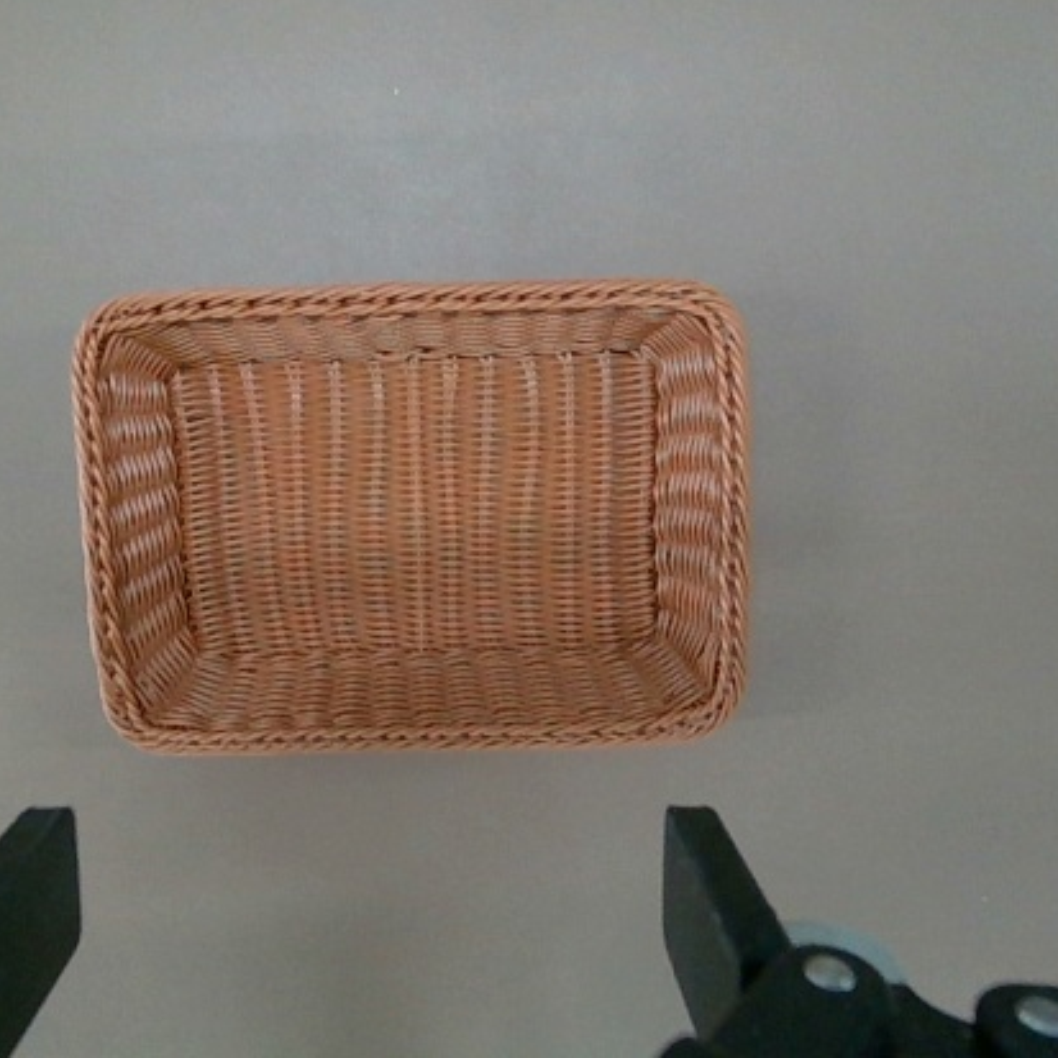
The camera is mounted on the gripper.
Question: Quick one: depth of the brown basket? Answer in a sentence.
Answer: The distance from the camera to the brown basket is 0.571 m.

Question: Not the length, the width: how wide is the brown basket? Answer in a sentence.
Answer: The brown basket is roughly 0.238 m across.

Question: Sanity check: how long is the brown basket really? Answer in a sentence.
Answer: The span of the brown basket along its longest direction is 0.340 m.

